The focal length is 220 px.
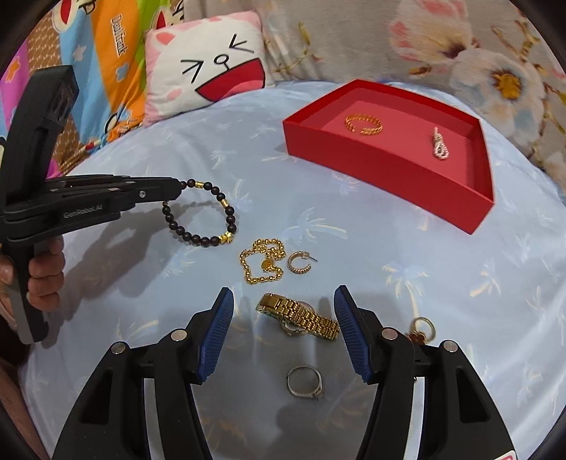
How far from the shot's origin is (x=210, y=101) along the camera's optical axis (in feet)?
1.501

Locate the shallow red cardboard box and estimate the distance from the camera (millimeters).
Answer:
[390, 169], 185 millimeters

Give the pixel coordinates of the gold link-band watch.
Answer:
(300, 315)

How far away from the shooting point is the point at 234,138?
0.314 metres

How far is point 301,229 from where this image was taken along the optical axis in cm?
18.2

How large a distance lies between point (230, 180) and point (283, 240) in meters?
0.107

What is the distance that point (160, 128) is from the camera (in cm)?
41.5

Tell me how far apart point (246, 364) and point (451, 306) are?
152 mm

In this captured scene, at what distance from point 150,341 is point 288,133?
247 millimetres

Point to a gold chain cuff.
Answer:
[364,125]

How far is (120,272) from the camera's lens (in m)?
0.161

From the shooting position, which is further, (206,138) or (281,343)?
(206,138)

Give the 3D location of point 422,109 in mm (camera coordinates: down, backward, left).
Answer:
(-227, -283, -244)

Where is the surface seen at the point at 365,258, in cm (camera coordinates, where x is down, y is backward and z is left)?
(1.6, -15.9, -6.2)

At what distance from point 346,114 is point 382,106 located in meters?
0.088

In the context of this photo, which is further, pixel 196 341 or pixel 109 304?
pixel 109 304

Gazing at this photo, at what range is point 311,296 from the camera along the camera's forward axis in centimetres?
14.3

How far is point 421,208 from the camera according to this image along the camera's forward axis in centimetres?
19.0

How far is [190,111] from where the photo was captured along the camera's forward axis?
46.6 centimetres

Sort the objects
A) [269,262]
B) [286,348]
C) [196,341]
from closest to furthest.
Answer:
[196,341], [286,348], [269,262]
